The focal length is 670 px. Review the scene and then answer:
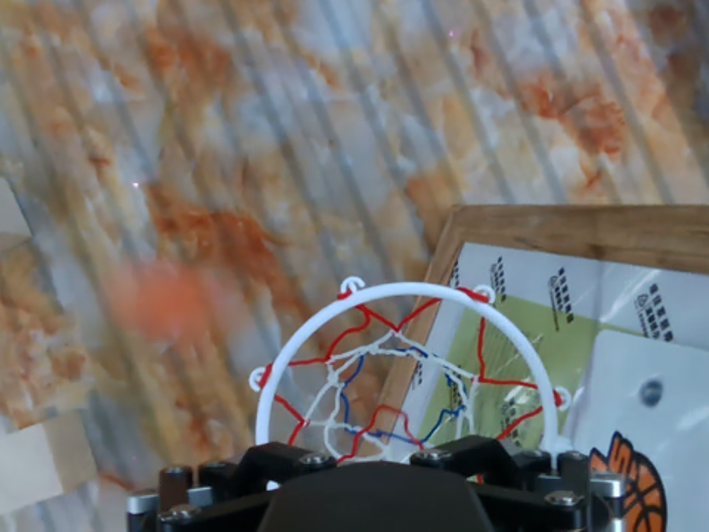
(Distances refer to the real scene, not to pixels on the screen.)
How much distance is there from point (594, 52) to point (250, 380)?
1.339 ft

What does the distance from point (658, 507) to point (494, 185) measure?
0.36 m

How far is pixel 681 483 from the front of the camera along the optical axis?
25.0cm

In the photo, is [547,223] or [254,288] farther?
[254,288]

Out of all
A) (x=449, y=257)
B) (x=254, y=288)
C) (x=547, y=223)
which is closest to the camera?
(x=547, y=223)

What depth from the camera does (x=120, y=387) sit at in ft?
1.95

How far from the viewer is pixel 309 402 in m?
0.58

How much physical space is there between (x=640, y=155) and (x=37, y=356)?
0.55m

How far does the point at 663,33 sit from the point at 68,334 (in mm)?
578

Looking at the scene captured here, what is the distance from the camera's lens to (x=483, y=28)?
57.7 cm

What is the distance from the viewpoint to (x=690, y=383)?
263 millimetres

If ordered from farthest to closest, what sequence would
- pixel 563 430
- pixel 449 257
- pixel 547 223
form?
1. pixel 449 257
2. pixel 547 223
3. pixel 563 430

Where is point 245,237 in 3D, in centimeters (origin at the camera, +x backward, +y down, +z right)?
(-59.0, -2.5, -9.5)

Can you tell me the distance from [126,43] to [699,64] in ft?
1.63

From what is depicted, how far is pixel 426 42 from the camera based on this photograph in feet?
1.91

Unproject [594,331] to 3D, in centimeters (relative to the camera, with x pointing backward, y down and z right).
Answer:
(-34.8, 3.5, 12.7)

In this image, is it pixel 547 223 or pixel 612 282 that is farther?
pixel 547 223

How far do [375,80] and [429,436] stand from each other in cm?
30.5

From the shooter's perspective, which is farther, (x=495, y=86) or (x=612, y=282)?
(x=495, y=86)

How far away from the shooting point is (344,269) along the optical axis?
582 millimetres

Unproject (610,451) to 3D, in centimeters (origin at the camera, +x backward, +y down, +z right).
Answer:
(-29.6, 8.3, 11.5)

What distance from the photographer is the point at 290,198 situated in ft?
1.93

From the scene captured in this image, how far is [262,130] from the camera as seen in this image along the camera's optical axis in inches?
23.26
